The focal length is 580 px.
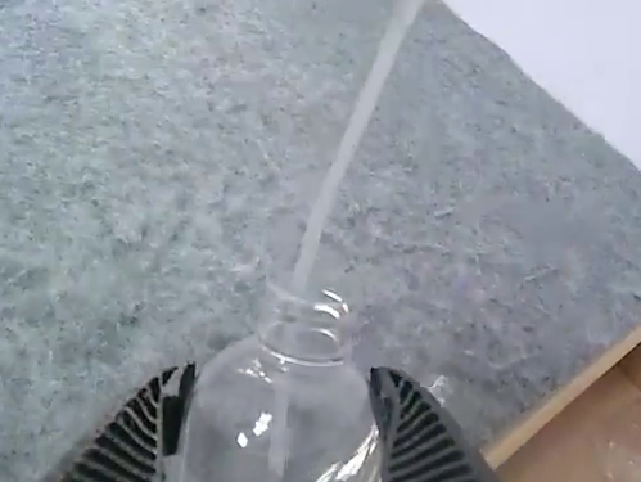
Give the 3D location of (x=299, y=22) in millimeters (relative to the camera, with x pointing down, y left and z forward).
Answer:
(-163, 16, 441)

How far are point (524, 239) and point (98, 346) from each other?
25.2cm

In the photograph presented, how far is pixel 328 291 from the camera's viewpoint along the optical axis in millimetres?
291

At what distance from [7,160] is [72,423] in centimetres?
14.4

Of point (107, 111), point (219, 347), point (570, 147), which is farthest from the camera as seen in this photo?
point (570, 147)

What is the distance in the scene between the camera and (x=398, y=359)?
10.93 inches

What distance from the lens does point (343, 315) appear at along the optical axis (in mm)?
284

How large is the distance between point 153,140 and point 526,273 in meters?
0.226

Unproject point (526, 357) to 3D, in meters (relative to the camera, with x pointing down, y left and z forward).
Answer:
(0.060, -0.106, 0.300)

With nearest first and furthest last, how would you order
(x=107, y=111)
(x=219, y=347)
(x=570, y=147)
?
(x=219, y=347), (x=107, y=111), (x=570, y=147)

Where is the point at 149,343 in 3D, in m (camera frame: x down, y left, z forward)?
(0.045, 0.074, 0.248)

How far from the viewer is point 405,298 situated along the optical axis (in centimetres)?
30.2

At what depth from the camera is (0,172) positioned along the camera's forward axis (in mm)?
284

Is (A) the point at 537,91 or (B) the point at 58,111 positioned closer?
(B) the point at 58,111

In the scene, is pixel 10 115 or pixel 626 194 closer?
pixel 10 115

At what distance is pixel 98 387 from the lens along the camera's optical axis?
231 millimetres

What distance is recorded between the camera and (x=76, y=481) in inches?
3.30

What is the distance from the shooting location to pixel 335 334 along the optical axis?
10.65 inches

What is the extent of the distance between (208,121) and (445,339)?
18.5 centimetres

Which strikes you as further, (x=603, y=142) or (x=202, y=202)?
(x=603, y=142)

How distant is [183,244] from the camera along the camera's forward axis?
0.935 ft

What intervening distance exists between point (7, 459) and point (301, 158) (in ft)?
0.709

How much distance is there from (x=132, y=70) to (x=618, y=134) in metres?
0.352
